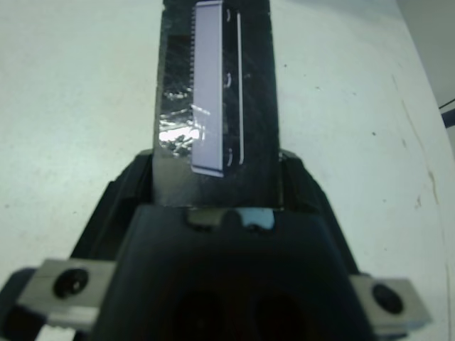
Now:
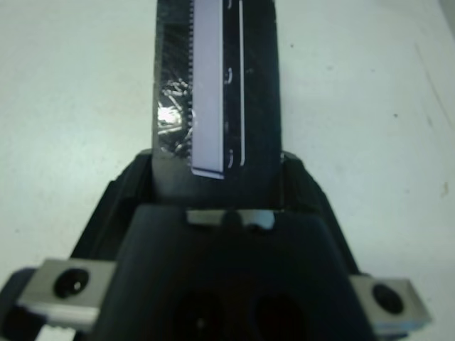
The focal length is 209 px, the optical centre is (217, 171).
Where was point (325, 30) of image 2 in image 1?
[314, 57]
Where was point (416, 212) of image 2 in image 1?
[393, 221]
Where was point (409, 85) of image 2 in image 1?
[386, 110]
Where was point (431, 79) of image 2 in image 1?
[405, 106]
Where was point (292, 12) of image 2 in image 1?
[287, 38]
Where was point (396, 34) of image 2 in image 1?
[376, 66]
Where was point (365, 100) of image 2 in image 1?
[348, 119]
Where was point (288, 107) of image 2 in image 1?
[281, 118]
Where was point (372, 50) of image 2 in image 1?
[355, 77]
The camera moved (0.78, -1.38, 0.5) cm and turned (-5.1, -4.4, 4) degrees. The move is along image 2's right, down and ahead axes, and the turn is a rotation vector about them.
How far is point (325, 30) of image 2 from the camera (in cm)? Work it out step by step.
Same point in image 1: (314, 57)
Lens distortion: small
Corrected for the turn = (314, 57) rotated by (5.1, 4.4, -4) degrees = (331, 18)
Parallax in y = 18 - 30 = -12 px
Pixels from centre = 18 - 171 = -153 px
Depth = (focal length * move down - pixels from centre * move ahead) / parallax = (209 * (-1.38) - (-153) * 0.5) / (-12) = (-288.42 - (-76.5)) / (-12) = -211.92 / (-12) = 17.7 cm
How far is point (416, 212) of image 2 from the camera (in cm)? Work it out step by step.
Same point in image 1: (393, 221)
Lens distortion: too large to triangulate
Estimated depth: about 13.8 cm
